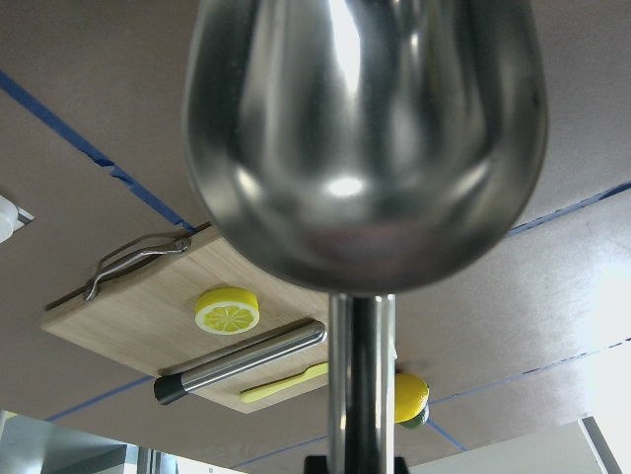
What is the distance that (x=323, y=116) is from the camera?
0.09m

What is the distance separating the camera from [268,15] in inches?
3.47

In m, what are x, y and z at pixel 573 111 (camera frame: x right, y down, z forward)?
(0.191, -0.092, 0.339)

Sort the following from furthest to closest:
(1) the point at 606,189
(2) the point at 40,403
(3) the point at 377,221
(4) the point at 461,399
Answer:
(4) the point at 461,399 → (2) the point at 40,403 → (1) the point at 606,189 → (3) the point at 377,221

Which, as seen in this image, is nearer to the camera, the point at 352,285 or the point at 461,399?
the point at 352,285

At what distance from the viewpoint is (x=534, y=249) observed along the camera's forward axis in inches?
18.50

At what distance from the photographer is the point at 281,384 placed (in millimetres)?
579

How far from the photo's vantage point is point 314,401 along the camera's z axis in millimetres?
696

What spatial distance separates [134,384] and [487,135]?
1.904ft

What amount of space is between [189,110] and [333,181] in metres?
0.04

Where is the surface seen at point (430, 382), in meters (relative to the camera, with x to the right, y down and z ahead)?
(0.177, 0.229, 0.710)

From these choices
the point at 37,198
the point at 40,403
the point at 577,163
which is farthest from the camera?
the point at 40,403

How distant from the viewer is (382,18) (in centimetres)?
8.4

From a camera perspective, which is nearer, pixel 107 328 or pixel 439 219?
pixel 439 219

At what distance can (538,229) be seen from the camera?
444 millimetres

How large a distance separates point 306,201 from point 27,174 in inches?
11.69

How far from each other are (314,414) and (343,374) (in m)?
0.68

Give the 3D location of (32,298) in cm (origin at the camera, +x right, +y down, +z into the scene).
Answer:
(-25.9, 5.7, 41.4)

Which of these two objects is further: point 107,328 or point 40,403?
point 40,403

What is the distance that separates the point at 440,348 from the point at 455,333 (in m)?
0.04

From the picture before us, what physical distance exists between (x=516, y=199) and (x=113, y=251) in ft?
1.15

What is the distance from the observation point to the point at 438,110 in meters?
0.09

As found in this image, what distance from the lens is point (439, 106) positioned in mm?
91
